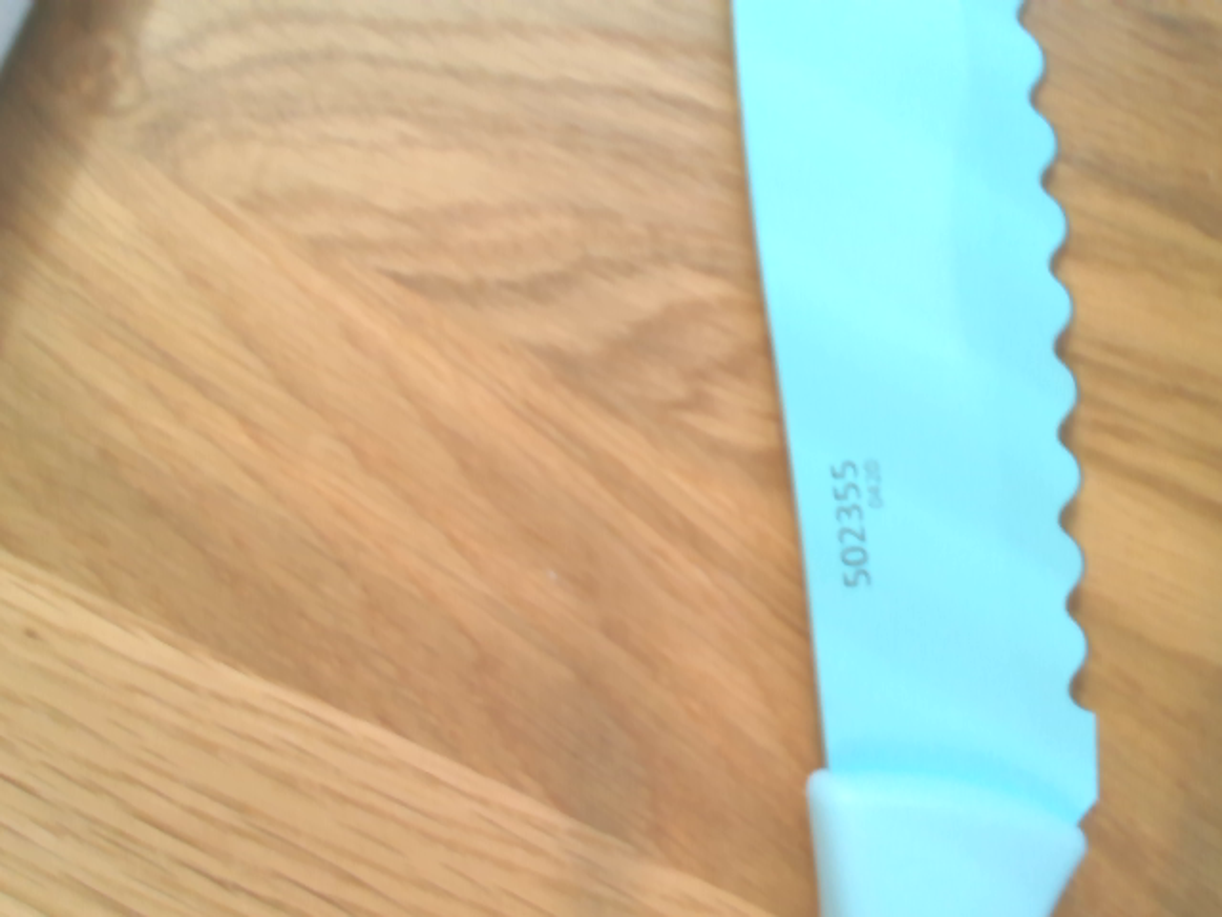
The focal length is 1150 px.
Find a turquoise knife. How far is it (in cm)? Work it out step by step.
Position in the image: (909, 230)
Opposite edges: (794, 467), (1058, 442)
Size in the image = √((1058 − 794)² + (467 − 442)²) = 265 px
True size ≈ 3.2 cm
Depth = focal length × true size / size in the image = 1150 × 3.2 / 265 = 13.9 cm
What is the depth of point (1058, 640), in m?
0.139
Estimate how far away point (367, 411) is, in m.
0.139
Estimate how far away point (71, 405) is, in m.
0.138
